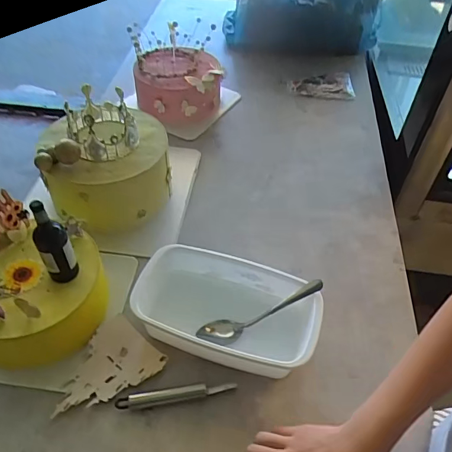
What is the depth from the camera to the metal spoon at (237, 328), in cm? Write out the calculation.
Edges: (197, 337), (323, 286)
Actual size across the line of sight ≈ 17.4 cm
Size in the image = √((323 − 197)² + (337 − 286)²) = 136 px
Focal length ≈ 430 px
Distance from the camera = focal length × actual size / size in the image = 430 × 17.4 / 136 = 55.0 cm
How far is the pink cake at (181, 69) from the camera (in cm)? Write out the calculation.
Edges: (175, 22), (175, 124)
Actual size across the line of sight ≈ 20.7 cm
Size in the image = 124 − 22 = 102 px
Distance from the camera = focal length × actual size / size in the image = 430 × 20.7 / 102 = 87.3 cm
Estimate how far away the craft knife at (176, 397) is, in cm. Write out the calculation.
Edges: (114, 405), (237, 385)
Actual size across the line of sight ≈ 14.6 cm
Size in the image = √((237 − 114)² + (405 − 385)²) = 125 px
Distance from the camera = focal length × actual size / size in the image = 430 × 14.6 / 125 = 50.2 cm
